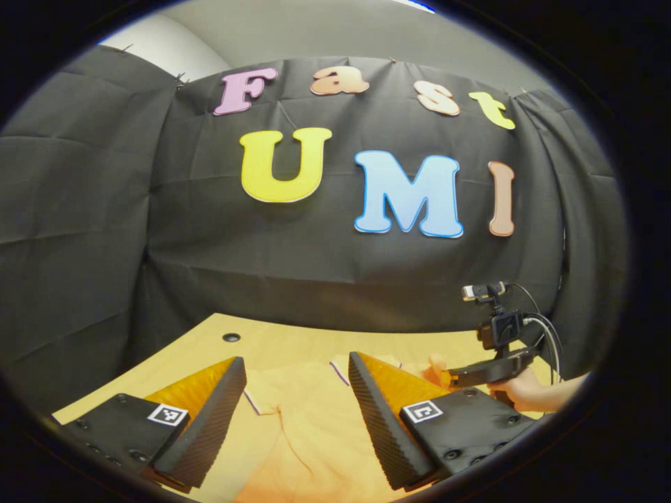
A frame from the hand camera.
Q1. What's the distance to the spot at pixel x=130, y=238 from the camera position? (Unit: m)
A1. The spot at pixel x=130, y=238 sits about 0.692m away.

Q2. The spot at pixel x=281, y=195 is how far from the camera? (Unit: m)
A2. I'd say 0.739m.

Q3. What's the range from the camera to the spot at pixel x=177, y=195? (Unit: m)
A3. About 0.759m from the camera.

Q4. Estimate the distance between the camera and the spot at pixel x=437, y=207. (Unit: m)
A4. It's about 0.719m away.

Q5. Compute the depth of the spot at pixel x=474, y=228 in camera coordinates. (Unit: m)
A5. About 0.730m.

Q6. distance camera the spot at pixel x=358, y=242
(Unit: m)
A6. Its depth is about 0.735m.

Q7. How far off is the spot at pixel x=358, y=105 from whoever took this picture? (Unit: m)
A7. 0.708m from the camera.

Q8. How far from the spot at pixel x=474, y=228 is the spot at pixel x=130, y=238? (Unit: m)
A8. roughly 1.452m

